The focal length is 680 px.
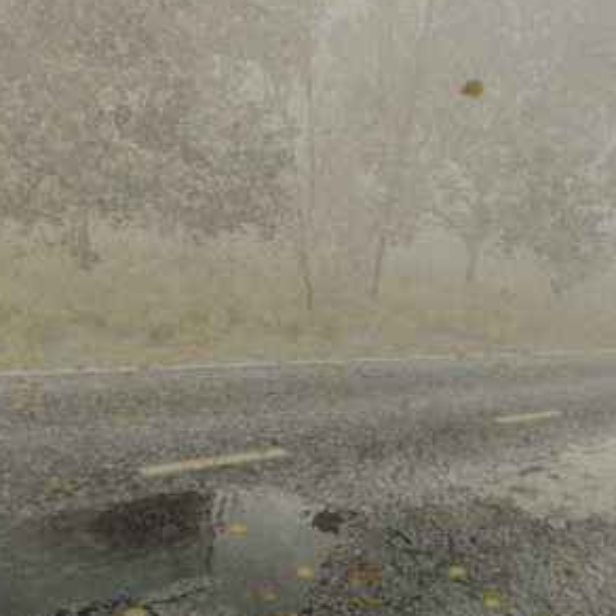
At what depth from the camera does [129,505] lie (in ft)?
17.1

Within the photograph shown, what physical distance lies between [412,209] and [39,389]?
690 inches

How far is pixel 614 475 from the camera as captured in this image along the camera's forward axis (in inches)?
287

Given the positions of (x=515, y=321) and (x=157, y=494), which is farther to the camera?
(x=515, y=321)

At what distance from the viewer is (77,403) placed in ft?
24.9

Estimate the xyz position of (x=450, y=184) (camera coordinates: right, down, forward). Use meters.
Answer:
(5.76, -4.70, 27.93)

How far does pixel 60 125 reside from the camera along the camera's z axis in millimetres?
14606

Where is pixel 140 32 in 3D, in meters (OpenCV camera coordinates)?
(-2.82, -4.59, 13.37)

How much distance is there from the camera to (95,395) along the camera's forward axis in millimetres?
8007

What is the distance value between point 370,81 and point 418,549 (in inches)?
865

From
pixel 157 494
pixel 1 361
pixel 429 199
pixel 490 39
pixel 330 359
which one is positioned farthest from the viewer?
pixel 490 39

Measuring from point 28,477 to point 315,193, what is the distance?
12467 millimetres

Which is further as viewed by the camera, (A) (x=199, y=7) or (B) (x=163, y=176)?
(A) (x=199, y=7)

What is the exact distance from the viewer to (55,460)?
592 cm

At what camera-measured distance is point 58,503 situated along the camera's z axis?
514 centimetres

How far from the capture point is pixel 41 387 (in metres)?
8.14

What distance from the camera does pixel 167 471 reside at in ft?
19.5

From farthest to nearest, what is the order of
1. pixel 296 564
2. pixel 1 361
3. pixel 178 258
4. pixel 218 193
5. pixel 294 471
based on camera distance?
1. pixel 178 258
2. pixel 218 193
3. pixel 1 361
4. pixel 294 471
5. pixel 296 564

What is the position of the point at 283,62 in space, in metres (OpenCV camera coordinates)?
(-0.50, -6.05, 19.08)

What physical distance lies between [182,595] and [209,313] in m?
10.2

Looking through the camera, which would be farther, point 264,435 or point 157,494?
point 264,435

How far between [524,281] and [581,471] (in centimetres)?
2776

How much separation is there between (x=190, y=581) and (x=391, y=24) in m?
19.0
